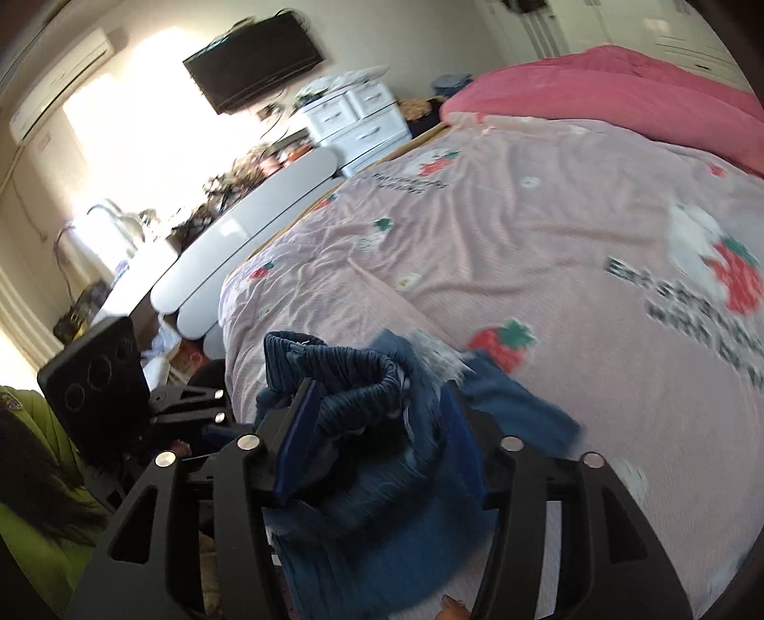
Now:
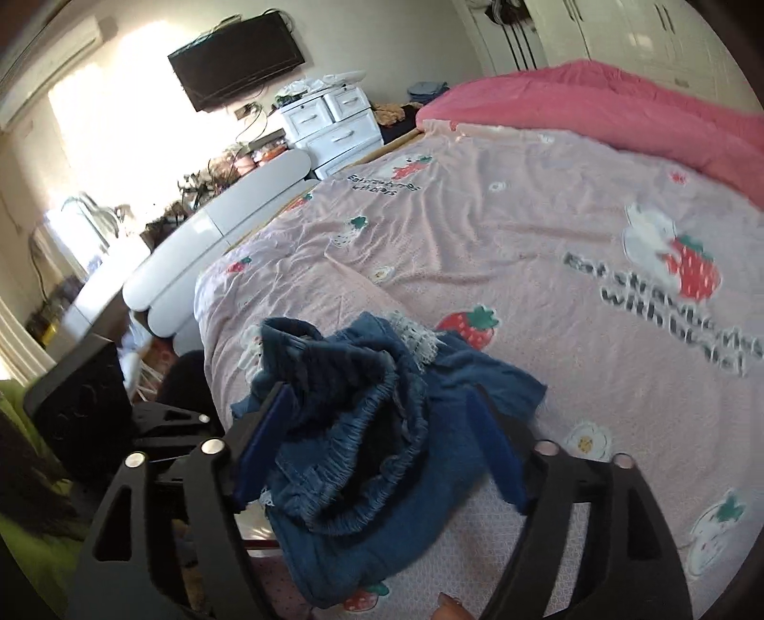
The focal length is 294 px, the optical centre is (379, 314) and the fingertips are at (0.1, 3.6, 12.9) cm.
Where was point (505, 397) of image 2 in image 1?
[533, 438]
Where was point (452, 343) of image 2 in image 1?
[481, 368]
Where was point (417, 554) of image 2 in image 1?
[423, 595]
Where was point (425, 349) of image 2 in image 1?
[450, 375]
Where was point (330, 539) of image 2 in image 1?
[333, 572]
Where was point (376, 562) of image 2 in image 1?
[377, 600]
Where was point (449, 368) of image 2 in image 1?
[475, 399]
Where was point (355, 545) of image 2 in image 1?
[358, 580]
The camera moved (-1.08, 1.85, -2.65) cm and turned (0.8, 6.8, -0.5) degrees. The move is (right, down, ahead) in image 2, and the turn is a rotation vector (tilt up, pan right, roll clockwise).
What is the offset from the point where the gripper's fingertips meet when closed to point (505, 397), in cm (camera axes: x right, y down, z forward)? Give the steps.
Match in image 1: (533, 438)
Lens distortion: too large to triangulate
Depth by eye ≈ 16.3 cm
Right of the camera ≈ 7.8 cm
Down from the camera ≈ 5.1 cm
Offset = (right, down, depth) - fingertips = (7.8, 5.1, 16.3) - (0.1, 3.6, 12.9) = (7.7, 1.5, 3.4) cm
Between the fingers? no
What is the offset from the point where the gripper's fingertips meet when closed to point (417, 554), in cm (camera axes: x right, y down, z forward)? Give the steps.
Match in image 1: (423, 595)
Lens distortion: too large to triangulate
Depth by eye ≈ 13.7 cm
Right of the camera ≈ 2.4 cm
Down from the camera ≈ 15.1 cm
Offset = (right, down, depth) - fingertips = (2.4, 15.1, 13.7) - (0.1, 3.6, 12.9) = (2.3, 11.5, 0.8) cm
Between the fingers? no
